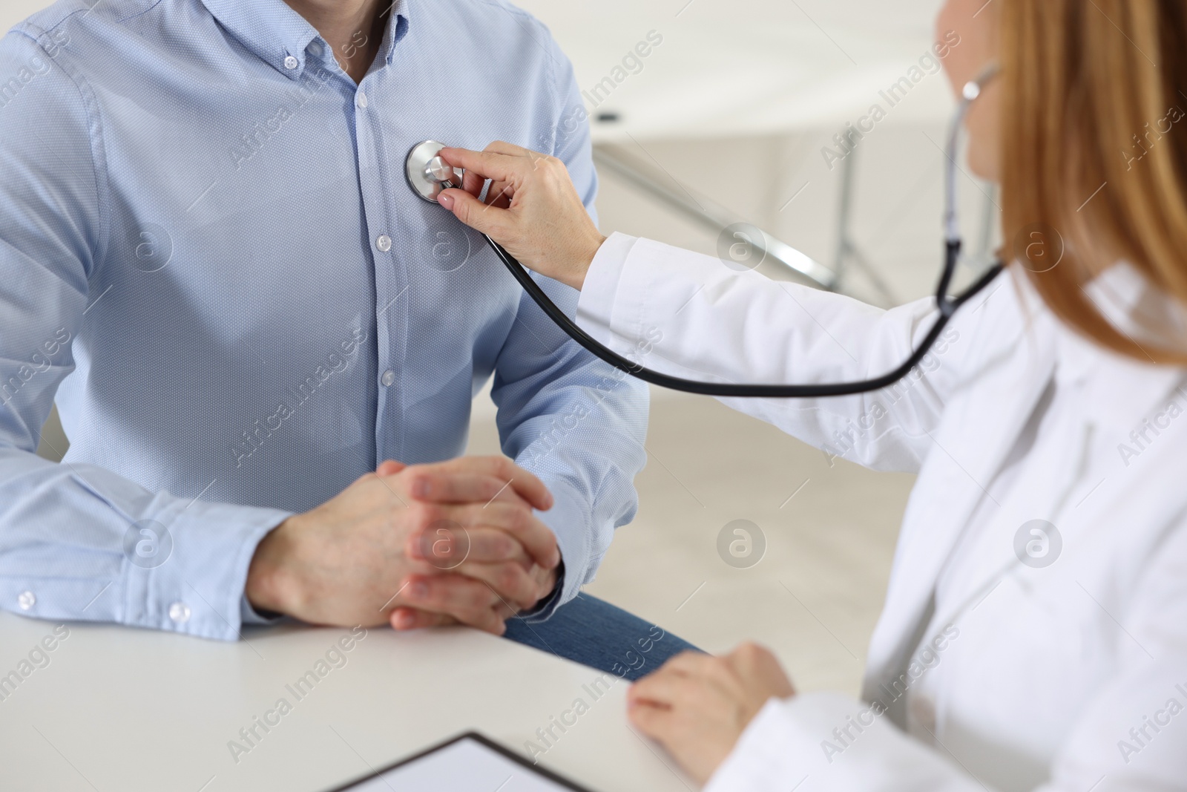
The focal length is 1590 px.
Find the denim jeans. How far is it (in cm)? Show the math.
Location: (601, 639)
Endpoints: (508, 623), (696, 649)
Size in the image = √((696 - 508)² + (649 - 623)²) = 190 px
Actual size ≈ 14.4 cm
Depth = focal length × actual size / size in the image = 1590 × 14.4 / 190 = 120.5 cm
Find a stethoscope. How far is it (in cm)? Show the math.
Location: (444, 178)
Endpoints: (415, 192), (990, 283)
Size in the image = √((990 - 415)² + (283 - 192)²) = 582 px
Actual size ≈ 39.9 cm
Depth = focal length × actual size / size in the image = 1590 × 39.9 / 582 = 109.0 cm
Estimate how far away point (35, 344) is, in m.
1.028
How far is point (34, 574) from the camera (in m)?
0.928
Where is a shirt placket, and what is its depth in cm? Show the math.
Location: (381, 265)
Endpoints: (371, 73), (395, 457)
Size in the image = √((395 - 371)² + (457 - 73)²) = 385 px
Actual size ≈ 27.5 cm
Depth = focal length × actual size / size in the image = 1590 × 27.5 / 385 = 113.6 cm
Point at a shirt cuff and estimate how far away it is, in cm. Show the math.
Location: (202, 572)
Endpoints: (152, 629), (258, 508)
Size in the image = √((258 - 152)² + (629 - 508)²) = 161 px
Actual size ≈ 9.2 cm
Depth = focal length × actual size / size in the image = 1590 × 9.2 / 161 = 90.9 cm
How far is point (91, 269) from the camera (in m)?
1.059
